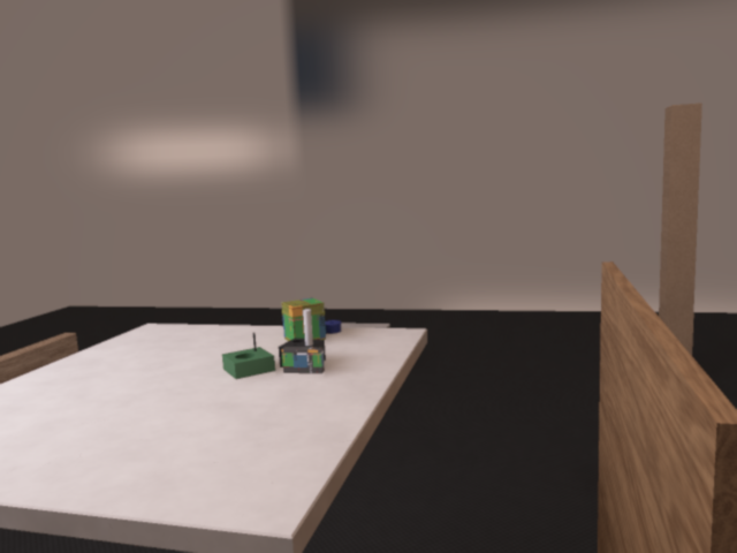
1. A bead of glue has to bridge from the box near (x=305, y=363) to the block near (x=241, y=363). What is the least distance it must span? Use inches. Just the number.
0.7
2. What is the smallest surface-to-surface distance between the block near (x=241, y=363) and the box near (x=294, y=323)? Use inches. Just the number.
4.1
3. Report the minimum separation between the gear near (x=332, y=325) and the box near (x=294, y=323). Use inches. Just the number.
0.6
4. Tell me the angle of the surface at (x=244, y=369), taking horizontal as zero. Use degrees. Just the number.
90
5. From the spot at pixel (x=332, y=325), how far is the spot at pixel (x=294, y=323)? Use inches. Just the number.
4.0
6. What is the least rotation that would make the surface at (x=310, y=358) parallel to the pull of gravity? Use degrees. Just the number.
0
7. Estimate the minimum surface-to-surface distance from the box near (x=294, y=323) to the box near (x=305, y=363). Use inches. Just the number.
6.0
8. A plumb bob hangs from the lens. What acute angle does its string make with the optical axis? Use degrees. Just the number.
80
